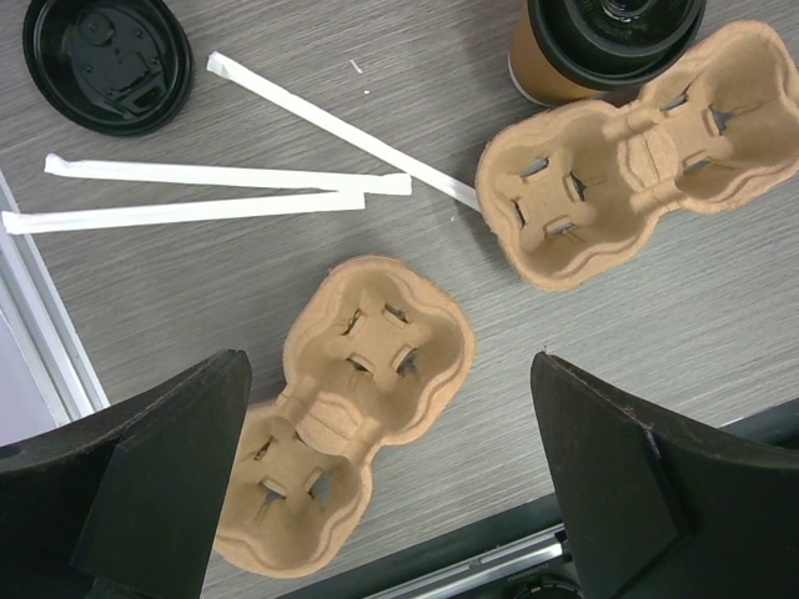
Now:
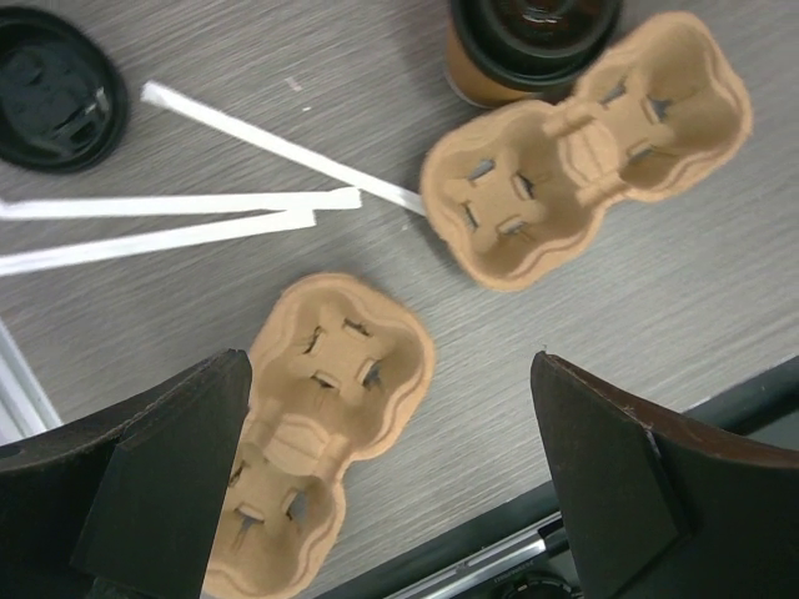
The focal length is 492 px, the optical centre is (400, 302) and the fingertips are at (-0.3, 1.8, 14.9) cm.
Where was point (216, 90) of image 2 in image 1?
[279, 66]
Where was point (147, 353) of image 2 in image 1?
[188, 320]
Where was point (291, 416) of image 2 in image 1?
[326, 394]
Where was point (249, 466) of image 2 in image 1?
[277, 441]
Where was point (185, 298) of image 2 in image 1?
[230, 269]
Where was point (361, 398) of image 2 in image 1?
[394, 384]
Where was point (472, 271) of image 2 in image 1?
[519, 266]
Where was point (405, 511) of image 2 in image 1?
[425, 501]
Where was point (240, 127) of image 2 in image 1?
[299, 105]
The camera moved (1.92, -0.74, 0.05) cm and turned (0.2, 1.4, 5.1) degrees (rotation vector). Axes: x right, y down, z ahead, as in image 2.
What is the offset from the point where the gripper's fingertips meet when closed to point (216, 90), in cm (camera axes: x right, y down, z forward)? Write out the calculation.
Match in image 1: (279, 66)
Lens distortion: small
Without the rotation = (279, 66) rotated by (-0.2, -1.4, -5.1) degrees = (246, 79)
Shift in x = 246 - 216 = 30 px
Pixels from centre = 246 - 400 = -154 px
Depth = (focal length × move right - pixels from centre × move ahead) / shift = (492 × 1.92 - (-154) × 0.05) / 30 = (944.64 - (-7.7)) / 30 = 952.34 / 30 = 31.7 cm
Right of the camera = (x - centre x) × depth / focal length = (216 - 400) × 31.7 / 492 = -11.9 cm
Down from the camera = (y - centre y) × depth / focal length = (90 - 302) × 31.7 / 492 = -13.7 cm
From the fingertips = (right, down, depth) - fingertips = (-11.9, -13.7, 31.7) - (-0.3, 1.8, 14.9) = (-11.6, -15.5, 16.8) cm
Between the fingers? no
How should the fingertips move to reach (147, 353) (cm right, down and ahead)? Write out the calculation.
Match in image 1: (188, 320)
Lens distortion: small
Without the rotation = (188, 320) rotated by (-0.2, -1.4, -5.1) degrees = (176, 341)
Shift in x = 176 - 147 = 29 px
Pixels from centre = 176 - 400 = -224 px
Depth = (focal length × move right - pixels from centre × move ahead) / shift = (492 × 1.92 - (-224) × 0.05) / 29 = (944.64 - (-11.2)) / 29 = 955.84 / 29 = 33.0 cm
Right of the camera ≈ -17.1 cm
Down from the camera ≈ 3.5 cm
From the fingertips = (right, down, depth) - fingertips = (-17.1, 3.5, 33.0) - (-0.3, 1.8, 14.9) = (-16.8, 1.7, 18.1) cm
Between the fingers? no
